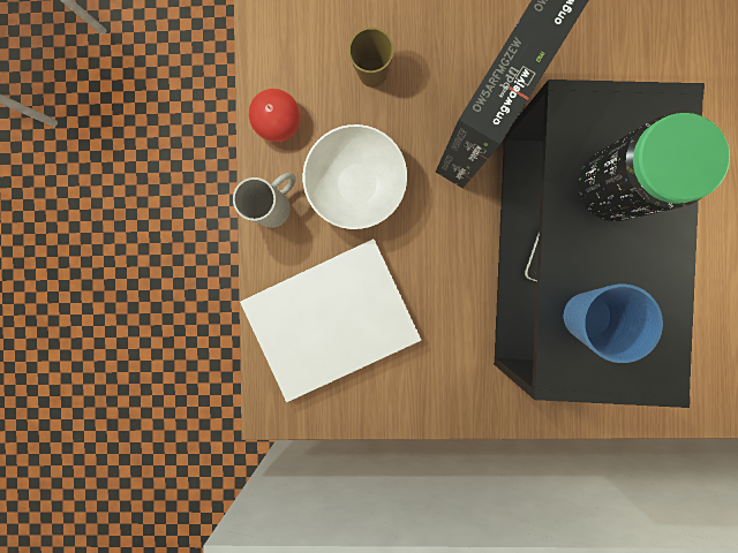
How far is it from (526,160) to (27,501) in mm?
2095

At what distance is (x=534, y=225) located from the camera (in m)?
0.842

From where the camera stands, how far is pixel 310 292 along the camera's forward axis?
845mm

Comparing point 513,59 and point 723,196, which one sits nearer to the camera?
point 513,59

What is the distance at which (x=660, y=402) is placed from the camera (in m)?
0.611

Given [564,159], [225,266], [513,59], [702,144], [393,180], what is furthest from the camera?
[225,266]

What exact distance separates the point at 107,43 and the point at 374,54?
4.789ft

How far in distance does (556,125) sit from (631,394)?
34.0 centimetres

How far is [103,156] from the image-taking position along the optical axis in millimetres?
1841

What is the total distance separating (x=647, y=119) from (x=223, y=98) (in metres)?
1.554

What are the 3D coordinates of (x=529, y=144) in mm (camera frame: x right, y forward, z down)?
(268, 842, -220)

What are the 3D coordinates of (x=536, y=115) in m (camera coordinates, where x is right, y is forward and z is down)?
(0.237, 0.713, -0.227)

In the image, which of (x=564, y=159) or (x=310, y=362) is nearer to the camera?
(x=564, y=159)

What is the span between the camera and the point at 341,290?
843 millimetres

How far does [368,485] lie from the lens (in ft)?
3.010

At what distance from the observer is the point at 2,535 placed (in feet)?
6.114

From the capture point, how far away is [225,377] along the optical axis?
5.990 ft
